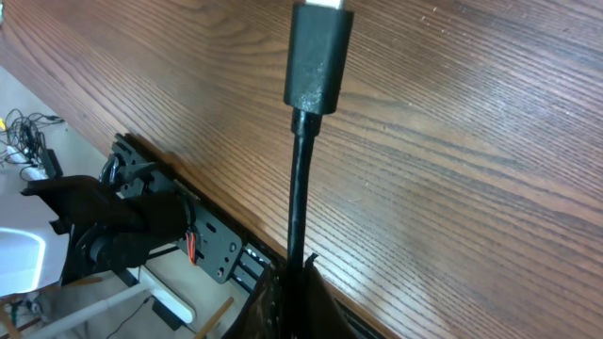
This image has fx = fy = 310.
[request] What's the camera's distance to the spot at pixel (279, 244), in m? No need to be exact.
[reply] 0.35 metres, roughly.
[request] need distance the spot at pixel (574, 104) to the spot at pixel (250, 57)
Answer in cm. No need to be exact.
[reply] ~29 centimetres
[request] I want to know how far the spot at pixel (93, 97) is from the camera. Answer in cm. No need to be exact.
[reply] 48 centimetres or so.
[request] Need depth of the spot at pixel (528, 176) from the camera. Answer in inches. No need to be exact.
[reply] The depth is 9 inches.
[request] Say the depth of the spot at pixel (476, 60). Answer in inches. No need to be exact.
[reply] The camera is 10 inches from the spot at pixel (476, 60).
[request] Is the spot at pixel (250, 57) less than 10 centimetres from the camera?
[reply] no
